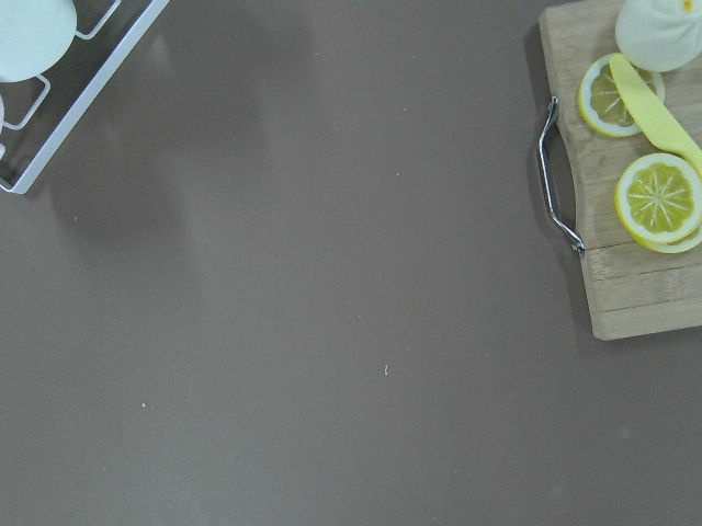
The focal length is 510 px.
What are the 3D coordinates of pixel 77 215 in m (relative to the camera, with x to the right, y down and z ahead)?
(-0.213, -0.039, 0.396)

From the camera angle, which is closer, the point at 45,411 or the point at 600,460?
the point at 600,460

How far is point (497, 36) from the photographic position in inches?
14.84

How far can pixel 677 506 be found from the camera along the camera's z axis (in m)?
0.369

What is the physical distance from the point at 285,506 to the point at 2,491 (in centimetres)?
22.5

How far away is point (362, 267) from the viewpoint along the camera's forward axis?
383mm

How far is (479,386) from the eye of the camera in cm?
37.7

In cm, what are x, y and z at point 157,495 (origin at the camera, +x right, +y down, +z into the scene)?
(-14.9, 17.7, 39.1)

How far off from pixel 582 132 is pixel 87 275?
38.2cm

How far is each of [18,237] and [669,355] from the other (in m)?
0.500

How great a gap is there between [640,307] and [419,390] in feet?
0.541

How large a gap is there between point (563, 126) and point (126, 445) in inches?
15.86

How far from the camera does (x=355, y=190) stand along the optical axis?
383mm

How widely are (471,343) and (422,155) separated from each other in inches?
5.69

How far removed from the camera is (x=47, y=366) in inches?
15.62

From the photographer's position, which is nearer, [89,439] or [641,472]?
[641,472]

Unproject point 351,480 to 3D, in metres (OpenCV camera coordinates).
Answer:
(0.000, 0.161, 0.383)

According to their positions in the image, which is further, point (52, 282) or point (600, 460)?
point (52, 282)

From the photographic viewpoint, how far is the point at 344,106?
384 mm

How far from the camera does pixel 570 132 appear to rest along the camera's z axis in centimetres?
35.8

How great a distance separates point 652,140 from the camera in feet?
1.133
